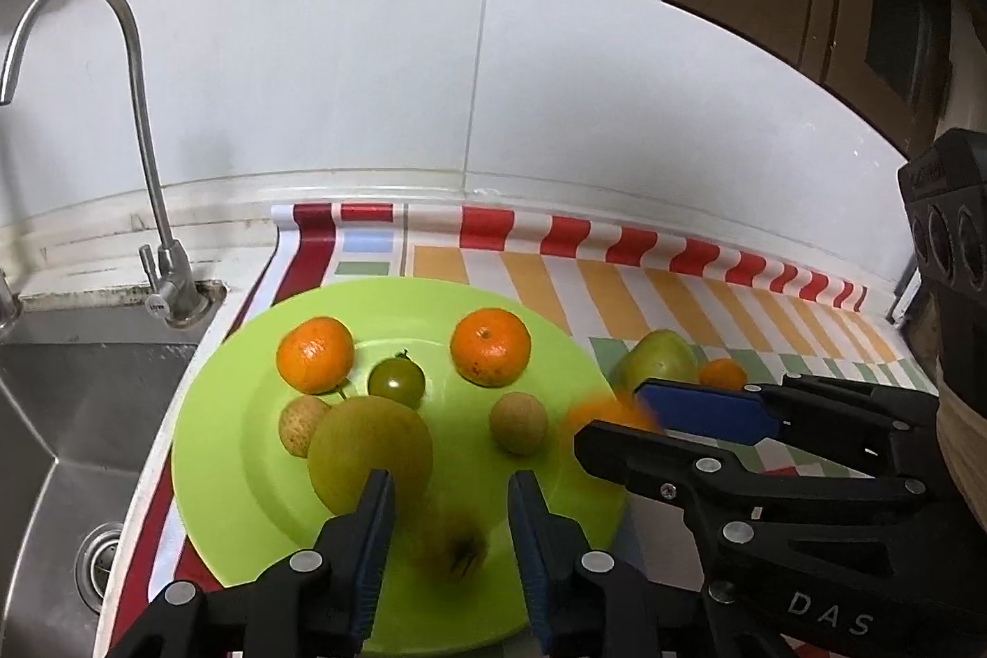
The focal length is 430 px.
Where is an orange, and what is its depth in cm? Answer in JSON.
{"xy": [314, 354], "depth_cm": 19.7}
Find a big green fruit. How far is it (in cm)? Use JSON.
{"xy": [365, 432], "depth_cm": 15.0}
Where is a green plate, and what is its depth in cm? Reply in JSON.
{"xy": [248, 504], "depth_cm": 16.0}
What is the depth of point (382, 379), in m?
0.20
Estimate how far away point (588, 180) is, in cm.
33.1
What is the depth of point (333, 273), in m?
0.31
